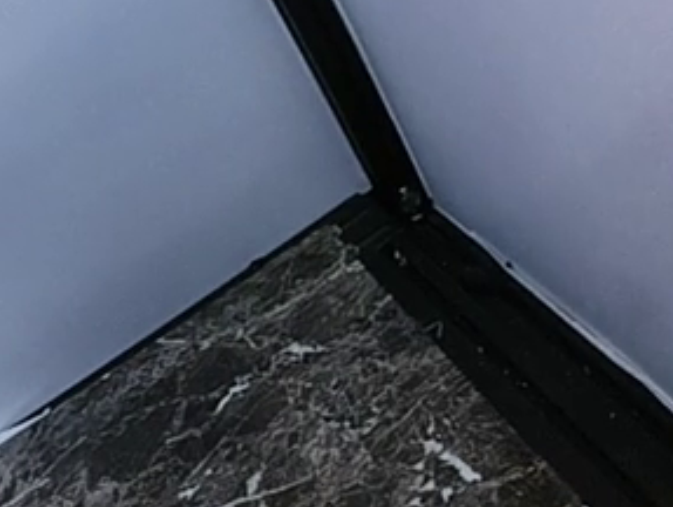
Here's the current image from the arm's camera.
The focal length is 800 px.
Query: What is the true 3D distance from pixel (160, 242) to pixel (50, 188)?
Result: about 0.088 m
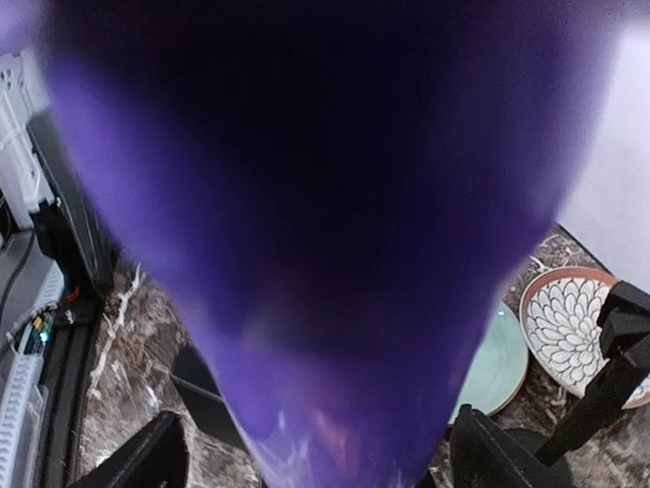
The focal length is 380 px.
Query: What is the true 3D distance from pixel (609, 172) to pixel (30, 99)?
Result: about 0.796 m
